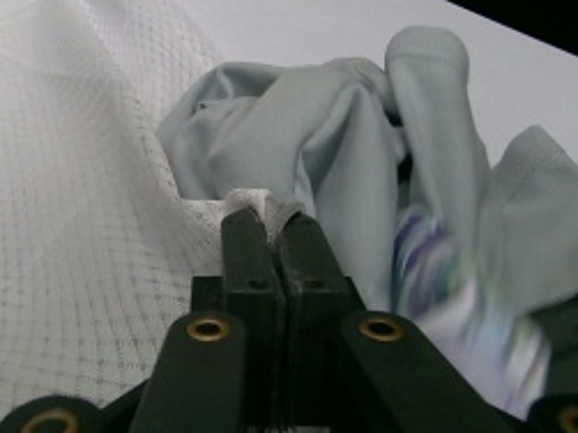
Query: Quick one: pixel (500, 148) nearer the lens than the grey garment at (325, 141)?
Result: no
